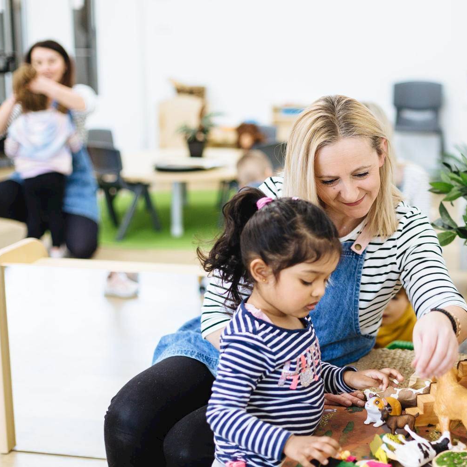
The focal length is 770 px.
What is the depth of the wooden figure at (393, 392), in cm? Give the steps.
Edge pixels: (366, 401), (429, 390)
True span ≈ 13.0 cm
Span in the image = √((429 − 366)² + (401 − 390)²) = 64 px
Distance from the camera = focal length × true span ÷ span in the image = 770 × 13.0 ÷ 64 = 156.4 cm
